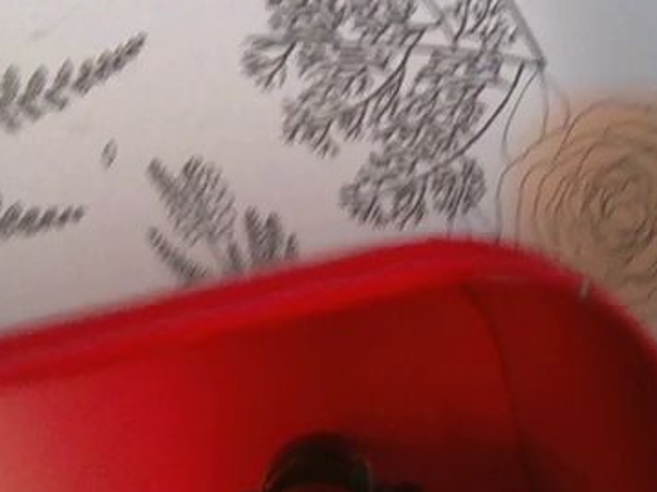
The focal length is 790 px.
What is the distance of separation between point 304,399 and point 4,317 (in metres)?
0.047

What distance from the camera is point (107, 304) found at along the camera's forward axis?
0.119 meters

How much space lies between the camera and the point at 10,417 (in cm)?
11.6

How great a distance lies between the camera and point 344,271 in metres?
0.118

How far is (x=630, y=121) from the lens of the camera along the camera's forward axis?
0.429ft

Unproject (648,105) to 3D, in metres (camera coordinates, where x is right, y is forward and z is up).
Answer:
(0.053, 0.131, 0.023)

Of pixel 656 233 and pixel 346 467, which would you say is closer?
pixel 346 467

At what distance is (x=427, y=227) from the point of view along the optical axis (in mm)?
126

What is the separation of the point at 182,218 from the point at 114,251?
0.011 metres

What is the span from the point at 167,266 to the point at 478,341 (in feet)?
0.164

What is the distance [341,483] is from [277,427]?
0.79 inches

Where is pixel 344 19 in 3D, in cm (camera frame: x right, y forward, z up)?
(0.3, 12.5, 3.6)

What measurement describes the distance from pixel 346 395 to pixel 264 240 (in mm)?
27

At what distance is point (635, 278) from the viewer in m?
0.130

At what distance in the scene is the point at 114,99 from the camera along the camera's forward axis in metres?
0.120

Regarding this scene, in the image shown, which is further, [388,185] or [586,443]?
[388,185]

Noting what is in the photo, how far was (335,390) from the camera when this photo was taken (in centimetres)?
12.1

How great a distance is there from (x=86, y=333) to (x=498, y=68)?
0.252 ft

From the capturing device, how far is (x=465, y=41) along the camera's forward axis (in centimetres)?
12.7

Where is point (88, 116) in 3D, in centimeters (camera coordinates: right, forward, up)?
(-3.7, 11.9, 2.0)
